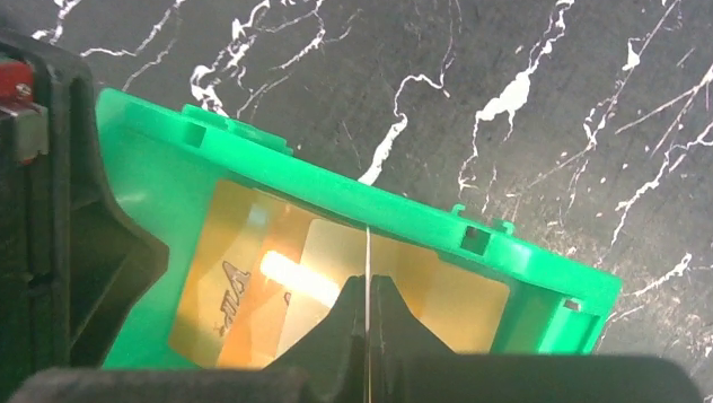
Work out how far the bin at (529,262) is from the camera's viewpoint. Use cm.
12.9
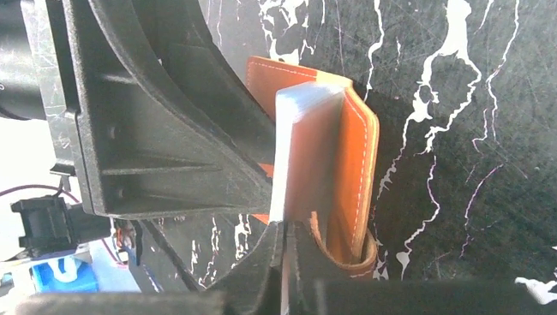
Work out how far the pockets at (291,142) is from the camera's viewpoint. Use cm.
13.8
